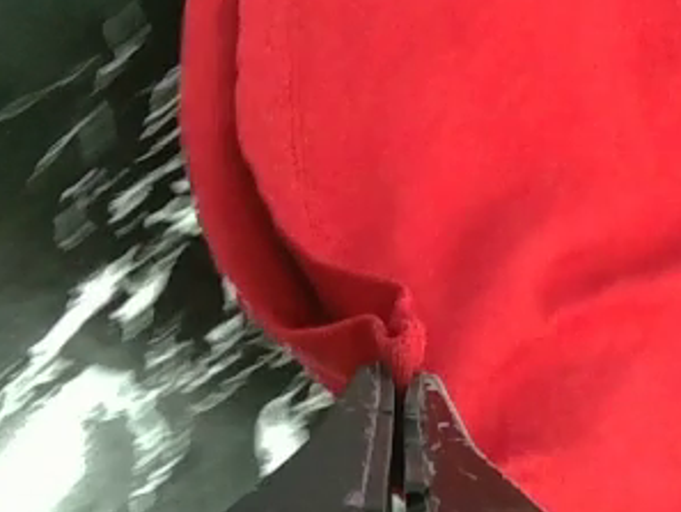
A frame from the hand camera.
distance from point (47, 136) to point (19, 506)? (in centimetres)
About 13.5 cm.
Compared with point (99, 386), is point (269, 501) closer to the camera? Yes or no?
Yes.
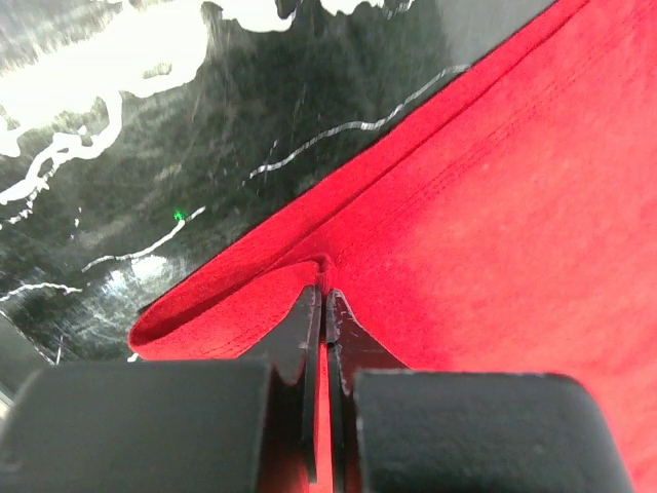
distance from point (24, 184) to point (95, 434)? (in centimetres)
About 14.8 cm.
